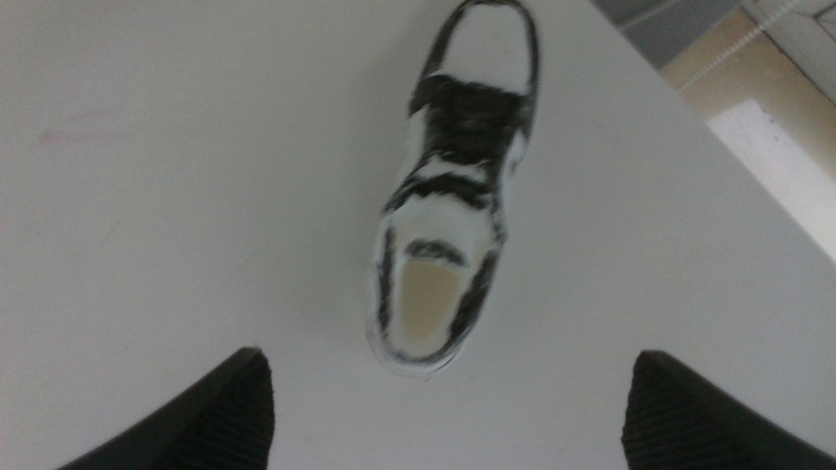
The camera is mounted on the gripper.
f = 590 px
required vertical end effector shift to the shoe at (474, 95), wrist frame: 2 in up
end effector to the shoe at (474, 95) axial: 5 in
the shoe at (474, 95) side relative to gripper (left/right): right
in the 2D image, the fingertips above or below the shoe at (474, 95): below
